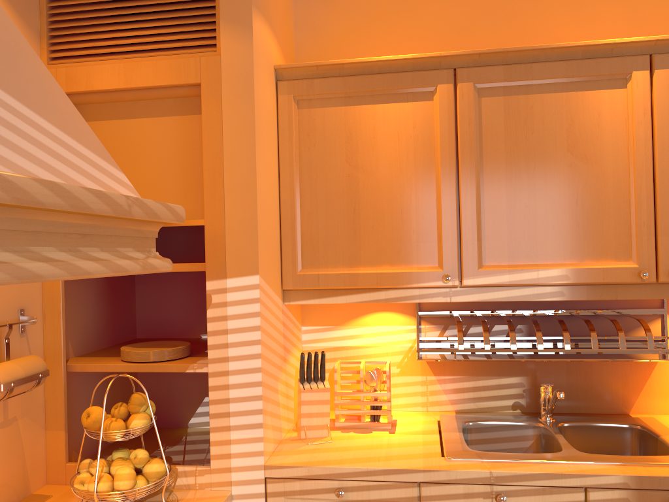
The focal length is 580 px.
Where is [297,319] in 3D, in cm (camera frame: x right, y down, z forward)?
(-14, 26, 222)

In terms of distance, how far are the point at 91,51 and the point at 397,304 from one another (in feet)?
4.51

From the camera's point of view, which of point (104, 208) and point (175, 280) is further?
point (175, 280)

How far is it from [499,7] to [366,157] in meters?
0.83

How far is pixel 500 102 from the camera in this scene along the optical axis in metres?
1.88

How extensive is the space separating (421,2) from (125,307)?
167 centimetres

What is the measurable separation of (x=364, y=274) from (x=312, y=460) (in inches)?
23.9

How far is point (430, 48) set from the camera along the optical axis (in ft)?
7.31

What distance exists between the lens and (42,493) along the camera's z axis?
1.74m

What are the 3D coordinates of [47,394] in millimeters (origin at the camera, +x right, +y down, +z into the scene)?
(-896, 447, 1807)

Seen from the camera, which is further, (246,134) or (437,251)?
(437,251)

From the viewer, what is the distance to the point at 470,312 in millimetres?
2197

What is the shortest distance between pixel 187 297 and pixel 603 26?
1.90 meters

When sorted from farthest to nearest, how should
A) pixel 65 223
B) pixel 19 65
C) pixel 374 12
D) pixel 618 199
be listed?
pixel 374 12 > pixel 618 199 > pixel 19 65 > pixel 65 223

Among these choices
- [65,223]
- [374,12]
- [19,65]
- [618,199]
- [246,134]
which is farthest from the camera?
[374,12]

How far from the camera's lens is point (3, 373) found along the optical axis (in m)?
1.48

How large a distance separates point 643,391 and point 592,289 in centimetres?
55

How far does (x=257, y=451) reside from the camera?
1.71 meters

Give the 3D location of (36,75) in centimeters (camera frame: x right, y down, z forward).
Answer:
(-50, -30, 98)

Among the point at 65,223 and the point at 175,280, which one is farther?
the point at 175,280

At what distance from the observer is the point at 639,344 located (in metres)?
2.11

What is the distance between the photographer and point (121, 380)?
2.28m

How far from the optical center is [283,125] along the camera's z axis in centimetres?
197
